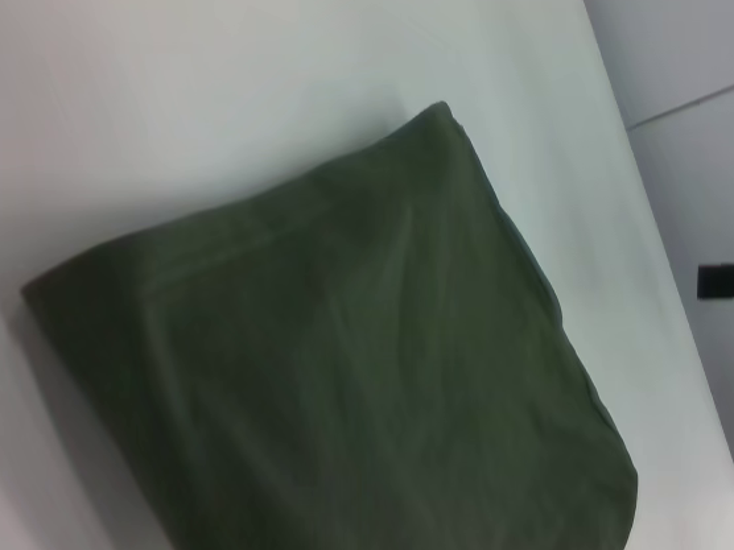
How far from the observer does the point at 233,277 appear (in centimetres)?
26.8

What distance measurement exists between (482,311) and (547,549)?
11.2 centimetres

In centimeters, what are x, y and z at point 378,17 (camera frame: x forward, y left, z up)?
(45.6, -0.6, 14.4)

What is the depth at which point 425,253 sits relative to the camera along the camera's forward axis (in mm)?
353

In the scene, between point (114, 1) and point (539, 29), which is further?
point (539, 29)

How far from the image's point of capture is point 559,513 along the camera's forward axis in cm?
37.9

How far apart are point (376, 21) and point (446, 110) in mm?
81

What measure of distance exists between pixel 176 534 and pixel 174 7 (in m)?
0.206

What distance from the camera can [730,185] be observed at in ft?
2.481

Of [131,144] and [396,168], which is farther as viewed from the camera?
[396,168]

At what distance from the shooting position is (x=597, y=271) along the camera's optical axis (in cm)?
61.9

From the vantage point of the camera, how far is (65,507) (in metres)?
0.232

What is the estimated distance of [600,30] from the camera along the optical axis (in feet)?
2.608

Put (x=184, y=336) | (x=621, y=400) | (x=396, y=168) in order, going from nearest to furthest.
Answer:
(x=184, y=336) → (x=396, y=168) → (x=621, y=400)

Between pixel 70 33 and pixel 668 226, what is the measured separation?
64.9 cm

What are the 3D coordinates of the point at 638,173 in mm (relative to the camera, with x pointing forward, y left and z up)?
(770, -258, 97)

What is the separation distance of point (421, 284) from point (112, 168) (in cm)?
13.5

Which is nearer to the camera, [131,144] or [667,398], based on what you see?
[131,144]

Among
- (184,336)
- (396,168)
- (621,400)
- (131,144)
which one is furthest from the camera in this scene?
(621,400)

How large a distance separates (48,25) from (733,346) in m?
0.702

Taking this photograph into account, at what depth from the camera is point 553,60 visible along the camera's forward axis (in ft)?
2.198

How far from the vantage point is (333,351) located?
287 millimetres

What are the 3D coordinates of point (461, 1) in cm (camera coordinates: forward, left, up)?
(55.4, -6.4, 18.6)
